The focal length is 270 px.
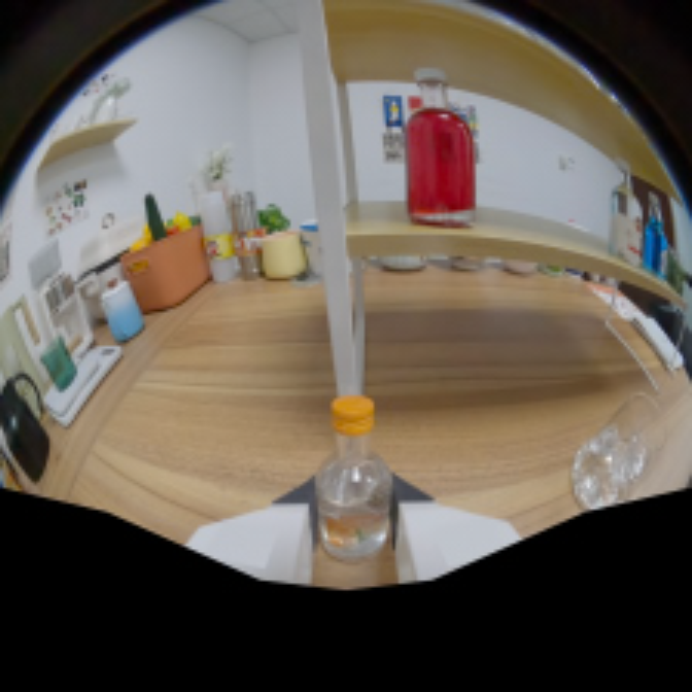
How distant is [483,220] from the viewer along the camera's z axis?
153 millimetres

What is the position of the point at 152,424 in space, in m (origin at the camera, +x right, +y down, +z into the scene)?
(-0.209, 0.083, 0.227)

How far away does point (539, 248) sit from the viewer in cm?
10.3

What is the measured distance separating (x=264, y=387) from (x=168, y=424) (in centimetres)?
11.5

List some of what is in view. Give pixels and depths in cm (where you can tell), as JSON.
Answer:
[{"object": "orange-brown pot", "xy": [165, 267], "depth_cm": 43.3}, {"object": "wooden counter", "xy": [233, 409], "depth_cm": 24.7}, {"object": "small clear bottle", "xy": [353, 502]}, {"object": "yellowish cup", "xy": [279, 254], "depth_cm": 50.5}, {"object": "light tray", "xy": [78, 378]}, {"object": "orange cap", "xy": [353, 412]}]

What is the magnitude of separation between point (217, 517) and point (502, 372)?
11.85 inches

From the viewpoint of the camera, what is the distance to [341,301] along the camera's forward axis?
0.127m

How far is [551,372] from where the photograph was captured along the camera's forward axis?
24.6 centimetres

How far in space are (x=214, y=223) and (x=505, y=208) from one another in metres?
1.994

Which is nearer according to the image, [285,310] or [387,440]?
[387,440]

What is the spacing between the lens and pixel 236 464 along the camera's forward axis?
0.635 ft

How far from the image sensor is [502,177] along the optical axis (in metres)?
1.431

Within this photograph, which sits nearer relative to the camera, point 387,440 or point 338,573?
point 338,573

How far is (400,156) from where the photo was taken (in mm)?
1469

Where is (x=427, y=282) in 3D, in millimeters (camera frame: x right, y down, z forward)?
(150, -120, 472)

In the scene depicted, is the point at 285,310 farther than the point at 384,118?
No

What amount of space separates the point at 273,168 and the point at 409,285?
172.7cm

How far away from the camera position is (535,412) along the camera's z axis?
0.206m
